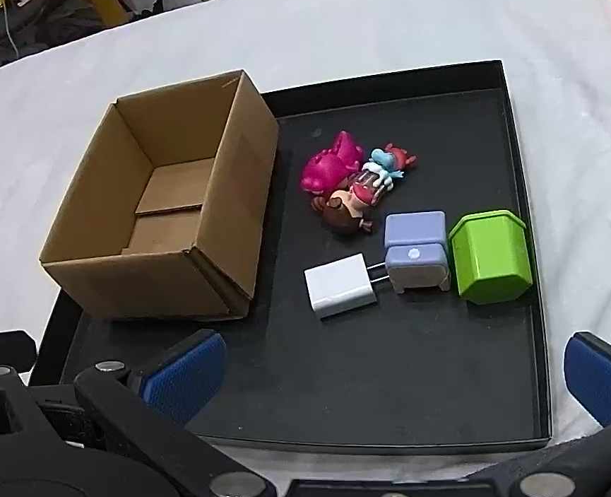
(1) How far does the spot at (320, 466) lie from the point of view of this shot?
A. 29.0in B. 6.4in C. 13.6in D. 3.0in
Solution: C
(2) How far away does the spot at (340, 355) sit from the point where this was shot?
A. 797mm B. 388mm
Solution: B
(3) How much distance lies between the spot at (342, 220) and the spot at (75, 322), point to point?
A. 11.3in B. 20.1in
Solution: A
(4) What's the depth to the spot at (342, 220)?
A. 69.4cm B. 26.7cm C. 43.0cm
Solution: C
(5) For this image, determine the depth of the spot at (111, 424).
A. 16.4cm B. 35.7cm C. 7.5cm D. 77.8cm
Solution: C
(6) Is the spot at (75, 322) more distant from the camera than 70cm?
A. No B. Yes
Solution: A
